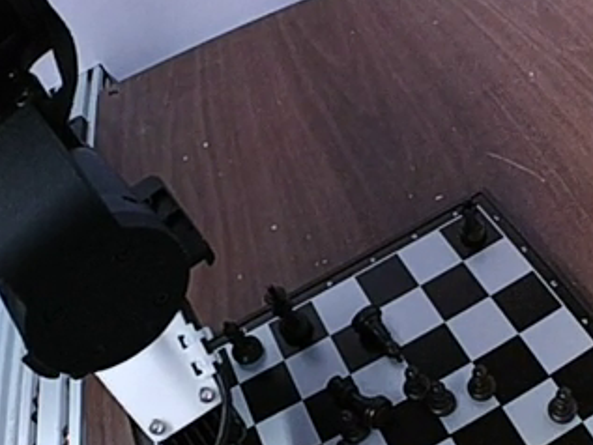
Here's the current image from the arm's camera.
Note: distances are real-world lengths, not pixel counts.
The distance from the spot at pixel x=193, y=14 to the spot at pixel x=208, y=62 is 10.3 cm.
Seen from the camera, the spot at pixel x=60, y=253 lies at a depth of 16.1 cm.
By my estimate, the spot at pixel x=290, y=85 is 60.3 cm from the camera.
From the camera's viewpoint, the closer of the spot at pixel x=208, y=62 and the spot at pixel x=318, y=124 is the spot at pixel x=318, y=124.
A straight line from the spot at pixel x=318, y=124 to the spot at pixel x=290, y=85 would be 7.6 cm long.
